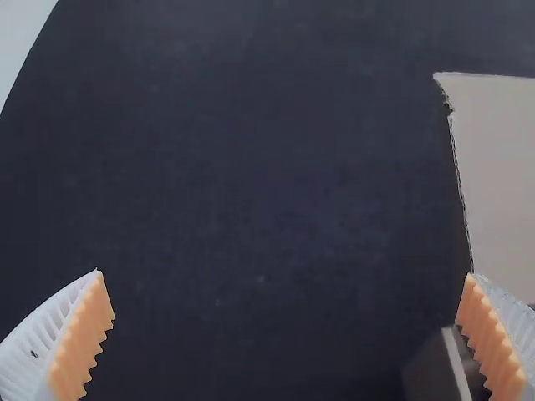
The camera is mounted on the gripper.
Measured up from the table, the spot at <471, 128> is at 151 millimetres.
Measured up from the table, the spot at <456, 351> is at 87 millimetres.
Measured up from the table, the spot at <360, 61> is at 0 millimetres.
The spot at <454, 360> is 85 millimetres above the table.
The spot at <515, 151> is 143 millimetres above the table.
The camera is 297 millimetres above the table.
